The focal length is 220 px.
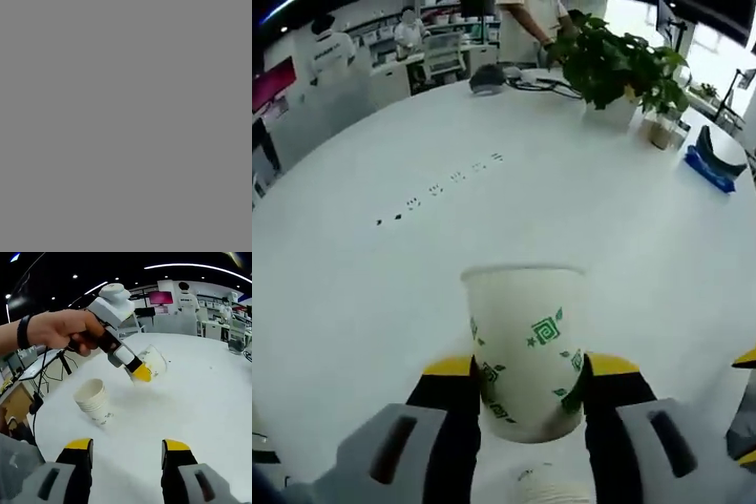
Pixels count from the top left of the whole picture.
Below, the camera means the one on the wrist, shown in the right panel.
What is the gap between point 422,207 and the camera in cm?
32.8

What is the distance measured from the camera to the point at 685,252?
0.276 meters

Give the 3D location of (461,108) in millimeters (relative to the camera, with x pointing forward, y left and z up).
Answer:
(534, 132, 407)

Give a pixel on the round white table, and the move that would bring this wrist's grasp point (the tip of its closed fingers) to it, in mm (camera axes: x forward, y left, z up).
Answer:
(396, 261), offset (154, 157, 37)

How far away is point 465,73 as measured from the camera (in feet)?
7.032

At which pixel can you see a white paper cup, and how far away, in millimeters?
(527, 348), 79 millimeters

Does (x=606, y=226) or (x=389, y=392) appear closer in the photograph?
(x=389, y=392)

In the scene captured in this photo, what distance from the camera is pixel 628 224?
1.004 feet

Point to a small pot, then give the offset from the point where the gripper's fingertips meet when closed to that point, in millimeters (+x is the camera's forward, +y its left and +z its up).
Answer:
(664, 129), offset (286, -406, 383)

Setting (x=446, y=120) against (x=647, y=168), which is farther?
(x=446, y=120)

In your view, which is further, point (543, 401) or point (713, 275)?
point (713, 275)

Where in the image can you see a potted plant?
[615, 63]

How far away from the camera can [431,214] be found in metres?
0.318

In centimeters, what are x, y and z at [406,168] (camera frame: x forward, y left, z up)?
(38.5, 19.3, 16.1)

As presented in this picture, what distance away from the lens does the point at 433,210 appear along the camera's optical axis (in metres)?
0.323

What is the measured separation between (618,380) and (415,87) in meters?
3.096

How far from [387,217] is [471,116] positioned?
36.2 centimetres

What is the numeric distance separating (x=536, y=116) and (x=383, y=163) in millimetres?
392

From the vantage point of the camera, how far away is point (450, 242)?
0.293 meters

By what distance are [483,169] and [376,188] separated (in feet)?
0.686

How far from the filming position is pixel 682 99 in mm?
305
